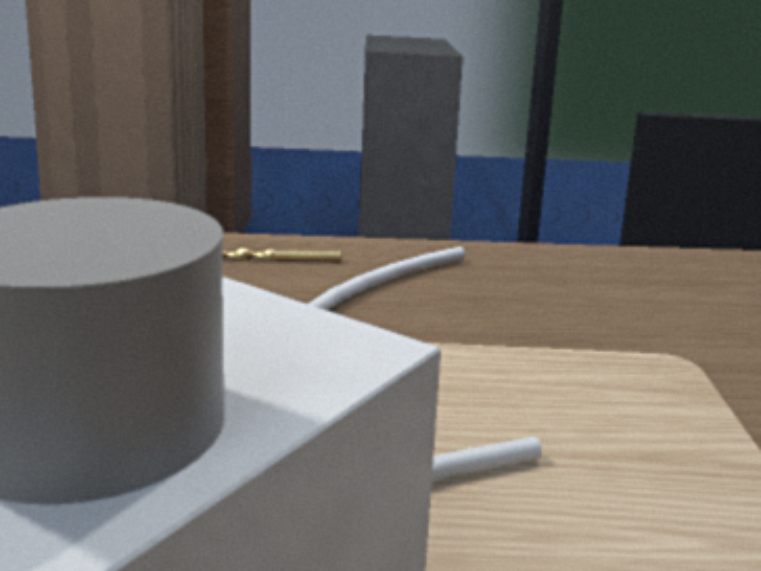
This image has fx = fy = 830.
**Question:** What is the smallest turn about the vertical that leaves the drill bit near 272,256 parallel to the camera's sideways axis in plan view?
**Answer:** approx. 3 deg

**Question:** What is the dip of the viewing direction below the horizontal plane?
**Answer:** approx. 22 deg

